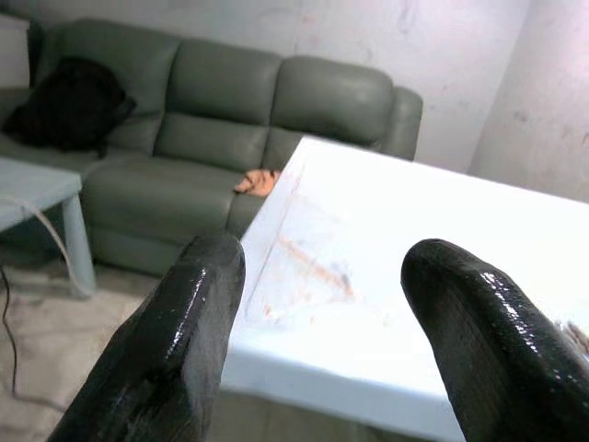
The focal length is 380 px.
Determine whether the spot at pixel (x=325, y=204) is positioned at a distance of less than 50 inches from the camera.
yes
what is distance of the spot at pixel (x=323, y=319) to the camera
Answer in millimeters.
The depth is 316 millimeters.
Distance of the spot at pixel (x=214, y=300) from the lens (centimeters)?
The depth is 7.4 centimeters.
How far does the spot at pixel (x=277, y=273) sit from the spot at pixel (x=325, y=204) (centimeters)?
approx 22.9 centimeters
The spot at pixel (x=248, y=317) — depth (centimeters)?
29.9 centimeters.
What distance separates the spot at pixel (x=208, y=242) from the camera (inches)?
That's 3.6 inches.
